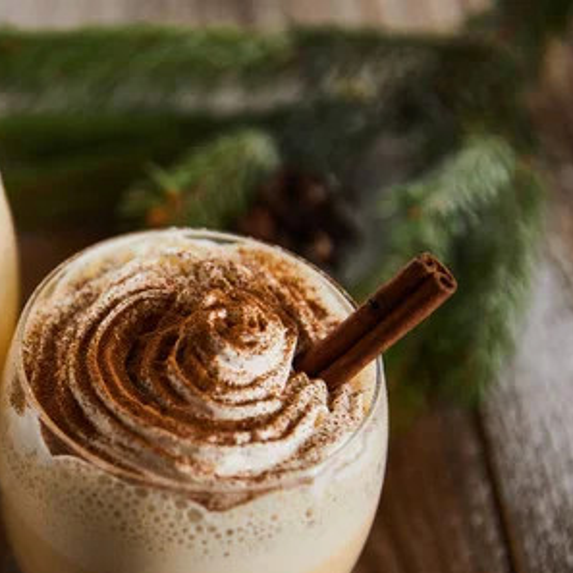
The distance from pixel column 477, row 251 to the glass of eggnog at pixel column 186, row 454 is eight inches.
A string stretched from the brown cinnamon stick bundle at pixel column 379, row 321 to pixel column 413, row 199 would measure five inches.
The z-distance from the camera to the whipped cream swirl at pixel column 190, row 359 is seventeen inches.
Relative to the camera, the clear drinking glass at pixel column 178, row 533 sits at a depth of sixteen inches.
